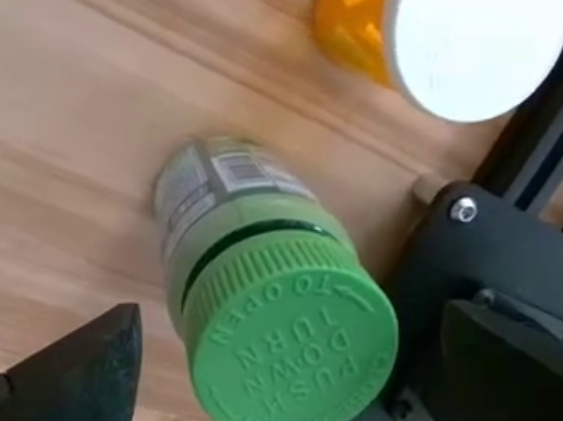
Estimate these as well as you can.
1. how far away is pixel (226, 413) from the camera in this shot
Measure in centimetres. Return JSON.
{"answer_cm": 10.9}
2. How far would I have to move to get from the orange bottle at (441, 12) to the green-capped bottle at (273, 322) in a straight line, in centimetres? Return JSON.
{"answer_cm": 7.8}
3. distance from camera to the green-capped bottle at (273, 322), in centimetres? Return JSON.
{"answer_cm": 10.4}
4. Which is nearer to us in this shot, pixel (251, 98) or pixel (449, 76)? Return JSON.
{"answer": "pixel (449, 76)"}
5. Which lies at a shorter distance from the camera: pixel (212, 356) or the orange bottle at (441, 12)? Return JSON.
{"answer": "pixel (212, 356)"}
